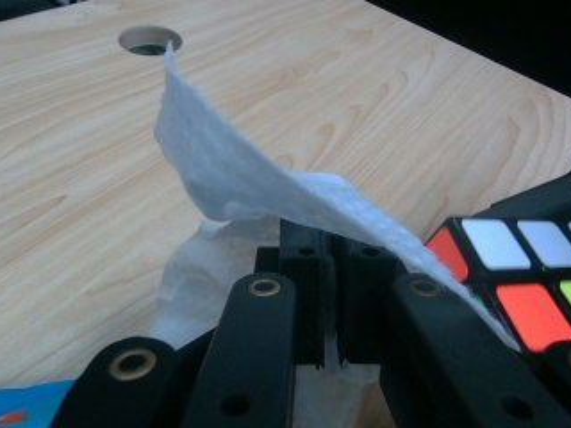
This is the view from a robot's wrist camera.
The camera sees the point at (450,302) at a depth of 0.068 m.
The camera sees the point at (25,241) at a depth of 0.182 m.
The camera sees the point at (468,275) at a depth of 0.090 m.
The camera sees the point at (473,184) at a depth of 0.260 m.
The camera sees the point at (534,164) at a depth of 0.285 m.
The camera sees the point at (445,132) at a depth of 0.293 m.
